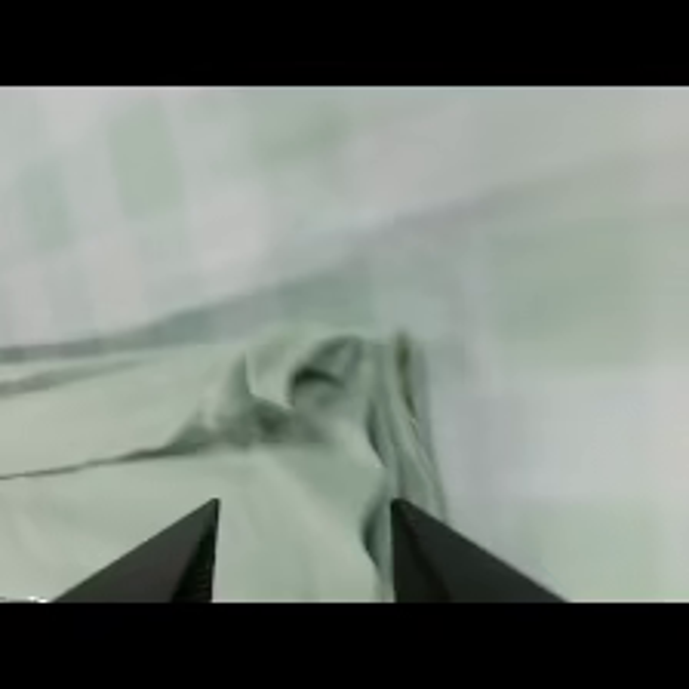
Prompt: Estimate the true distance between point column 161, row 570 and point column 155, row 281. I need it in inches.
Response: Somewhere around 6.9in.

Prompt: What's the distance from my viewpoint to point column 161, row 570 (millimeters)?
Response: Somewhere near 144mm.

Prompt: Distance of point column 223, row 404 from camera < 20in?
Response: Yes

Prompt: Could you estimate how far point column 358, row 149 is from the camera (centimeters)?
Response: I'd estimate 21.4cm.

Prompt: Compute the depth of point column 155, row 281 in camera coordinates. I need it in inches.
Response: It's about 11.7in away.

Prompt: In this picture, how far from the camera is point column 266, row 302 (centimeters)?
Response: Point column 266, row 302 sits about 25.8cm away.

